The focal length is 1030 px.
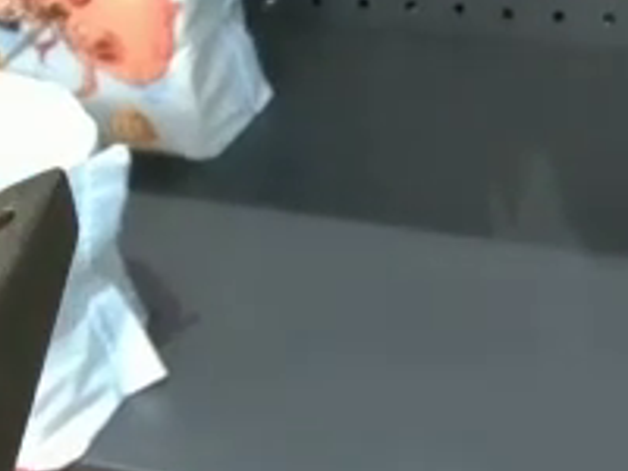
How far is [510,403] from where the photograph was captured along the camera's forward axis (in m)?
0.334

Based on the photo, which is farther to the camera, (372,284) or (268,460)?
(372,284)

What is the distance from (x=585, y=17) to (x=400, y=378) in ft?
0.811

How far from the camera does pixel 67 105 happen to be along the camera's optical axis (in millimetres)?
293

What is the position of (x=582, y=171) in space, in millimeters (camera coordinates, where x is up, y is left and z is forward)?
(27, -114, 429)

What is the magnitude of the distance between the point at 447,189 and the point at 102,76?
148 mm

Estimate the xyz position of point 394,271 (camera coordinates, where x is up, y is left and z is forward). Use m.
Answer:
(-0.014, -0.032, 0.389)

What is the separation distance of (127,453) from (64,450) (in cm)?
1.9

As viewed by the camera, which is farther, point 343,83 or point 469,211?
point 343,83

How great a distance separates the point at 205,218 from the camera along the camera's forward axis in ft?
1.385

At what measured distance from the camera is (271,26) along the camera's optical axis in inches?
21.53

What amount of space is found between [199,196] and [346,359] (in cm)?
11.5

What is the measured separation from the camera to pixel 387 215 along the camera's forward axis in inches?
16.36

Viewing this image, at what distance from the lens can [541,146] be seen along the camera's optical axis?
446 mm

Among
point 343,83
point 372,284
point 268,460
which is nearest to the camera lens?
point 268,460

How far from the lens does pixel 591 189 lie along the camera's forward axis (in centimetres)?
41.9

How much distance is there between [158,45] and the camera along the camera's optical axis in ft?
1.354

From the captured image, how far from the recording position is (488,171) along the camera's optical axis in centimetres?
43.4

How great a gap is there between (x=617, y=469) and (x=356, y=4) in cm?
30.4

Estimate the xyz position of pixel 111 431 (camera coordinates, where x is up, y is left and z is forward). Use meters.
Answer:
(-0.063, 0.064, 0.338)

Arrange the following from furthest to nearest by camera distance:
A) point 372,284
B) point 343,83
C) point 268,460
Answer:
point 343,83 → point 372,284 → point 268,460

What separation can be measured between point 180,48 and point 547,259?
16.6cm
